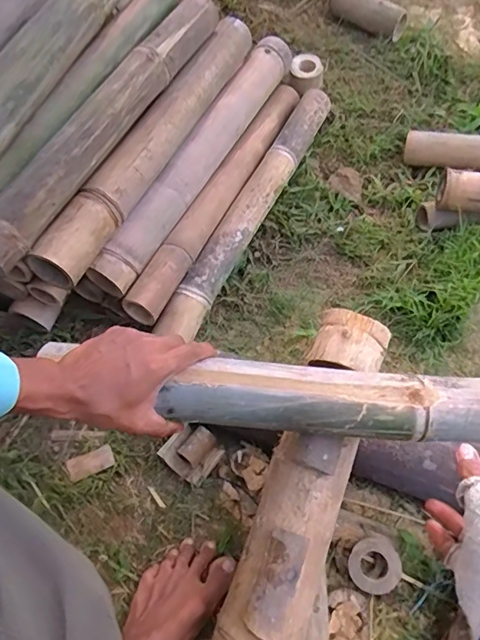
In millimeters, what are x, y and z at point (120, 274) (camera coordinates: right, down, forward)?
(-176, -68, 722)

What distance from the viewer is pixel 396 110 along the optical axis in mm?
1030

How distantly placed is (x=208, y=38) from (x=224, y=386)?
2.207ft

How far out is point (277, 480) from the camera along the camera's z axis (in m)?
0.556

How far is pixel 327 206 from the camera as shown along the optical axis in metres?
0.913

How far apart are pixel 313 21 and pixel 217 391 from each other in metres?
1.100

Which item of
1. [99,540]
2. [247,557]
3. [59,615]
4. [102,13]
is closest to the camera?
[59,615]

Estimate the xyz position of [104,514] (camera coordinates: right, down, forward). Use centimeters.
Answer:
(-18.2, 26.2, 65.7)

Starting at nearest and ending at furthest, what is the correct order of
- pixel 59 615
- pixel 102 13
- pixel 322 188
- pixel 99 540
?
pixel 59 615, pixel 99 540, pixel 102 13, pixel 322 188

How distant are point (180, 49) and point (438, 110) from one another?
0.565 m

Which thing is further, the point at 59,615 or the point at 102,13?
the point at 102,13

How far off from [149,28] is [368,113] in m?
0.477

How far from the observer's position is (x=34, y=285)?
0.710m

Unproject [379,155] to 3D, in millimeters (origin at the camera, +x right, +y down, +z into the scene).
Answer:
(280, -331, 983)

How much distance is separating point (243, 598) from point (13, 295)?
0.527m

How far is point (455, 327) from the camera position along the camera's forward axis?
0.772m

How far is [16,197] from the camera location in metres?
0.623

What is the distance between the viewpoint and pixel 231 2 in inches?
48.40

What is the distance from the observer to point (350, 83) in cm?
108.0

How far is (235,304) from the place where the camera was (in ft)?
2.708

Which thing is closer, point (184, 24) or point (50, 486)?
point (50, 486)

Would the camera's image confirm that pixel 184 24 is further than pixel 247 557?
Yes

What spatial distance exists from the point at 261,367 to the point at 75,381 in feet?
0.611
